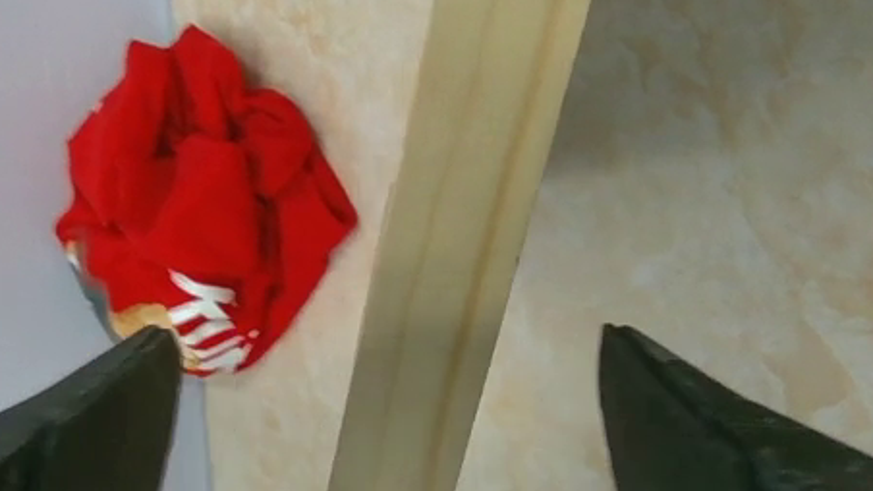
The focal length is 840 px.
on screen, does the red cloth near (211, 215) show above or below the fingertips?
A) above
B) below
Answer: A)
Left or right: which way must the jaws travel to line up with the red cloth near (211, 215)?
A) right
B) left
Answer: B)
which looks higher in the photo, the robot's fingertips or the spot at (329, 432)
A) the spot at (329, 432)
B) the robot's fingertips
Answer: B)
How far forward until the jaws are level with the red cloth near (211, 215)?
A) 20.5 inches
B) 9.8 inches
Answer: B)
